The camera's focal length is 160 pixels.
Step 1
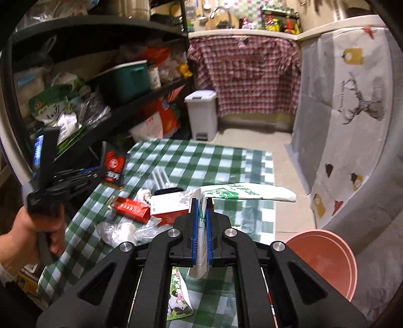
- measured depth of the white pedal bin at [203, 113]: 40 inches
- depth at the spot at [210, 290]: 7 inches
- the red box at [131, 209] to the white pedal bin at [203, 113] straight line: 34 inches
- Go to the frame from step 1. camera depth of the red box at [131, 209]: 12 inches
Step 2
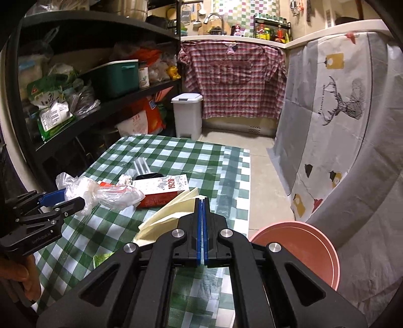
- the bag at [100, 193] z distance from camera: 7 inches
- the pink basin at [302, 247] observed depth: 12 inches
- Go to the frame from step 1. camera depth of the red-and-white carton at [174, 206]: 11 inches
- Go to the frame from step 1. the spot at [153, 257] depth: 2 inches
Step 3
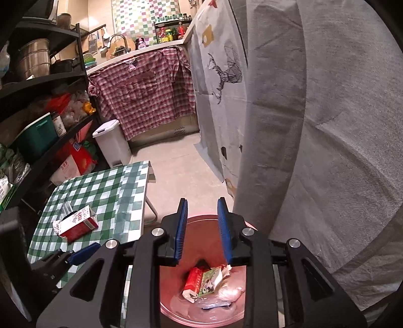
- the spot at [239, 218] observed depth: 4 inches
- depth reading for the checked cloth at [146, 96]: 41 inches
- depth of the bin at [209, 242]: 15 inches
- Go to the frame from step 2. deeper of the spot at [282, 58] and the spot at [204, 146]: the spot at [282, 58]
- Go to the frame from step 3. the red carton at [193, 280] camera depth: 14 inches
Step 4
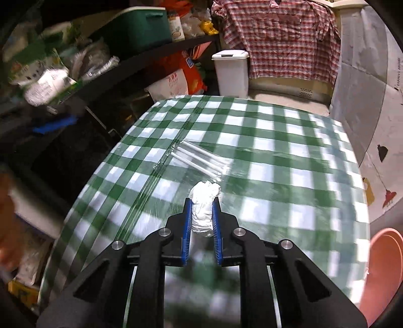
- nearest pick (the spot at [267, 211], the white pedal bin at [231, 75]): the spot at [267, 211]
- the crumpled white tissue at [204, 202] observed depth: 5 inches
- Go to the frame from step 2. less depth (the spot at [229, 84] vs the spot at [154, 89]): the spot at [154, 89]
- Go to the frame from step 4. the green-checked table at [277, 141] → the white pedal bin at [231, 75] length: 28 inches
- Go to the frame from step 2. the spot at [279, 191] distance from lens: 30 inches
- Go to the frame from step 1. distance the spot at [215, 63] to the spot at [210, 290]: 47 inches
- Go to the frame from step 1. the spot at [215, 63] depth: 37 inches
